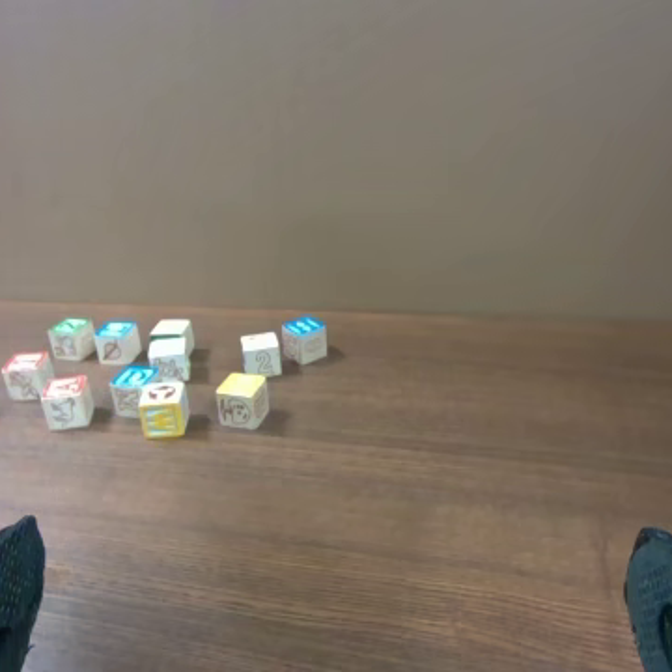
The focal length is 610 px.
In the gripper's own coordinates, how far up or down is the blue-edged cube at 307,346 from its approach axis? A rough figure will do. The gripper should go 162 mm down.
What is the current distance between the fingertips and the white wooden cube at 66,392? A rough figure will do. 419 mm away.
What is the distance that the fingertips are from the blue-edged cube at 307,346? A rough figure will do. It's 445 mm.
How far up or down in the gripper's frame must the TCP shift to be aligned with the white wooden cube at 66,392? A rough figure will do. Move 160 mm down.
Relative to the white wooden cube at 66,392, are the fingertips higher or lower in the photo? In the photo, the fingertips appear lower than the white wooden cube at 66,392.
